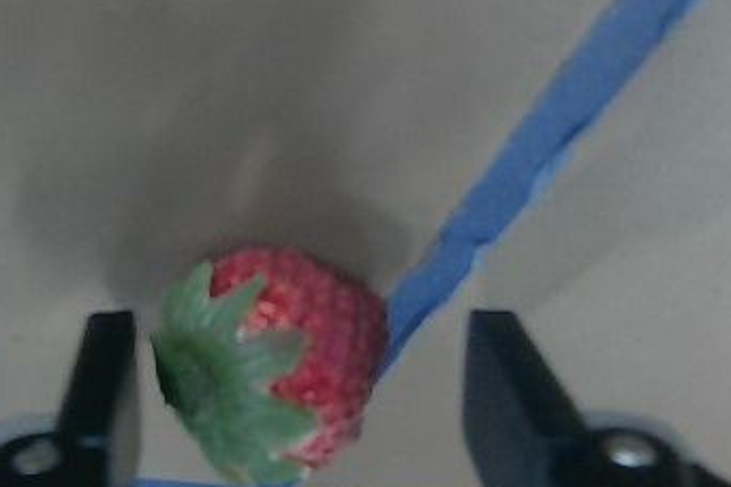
### Would a 6 cm slot accommodate the strawberry widthwise?
Yes.

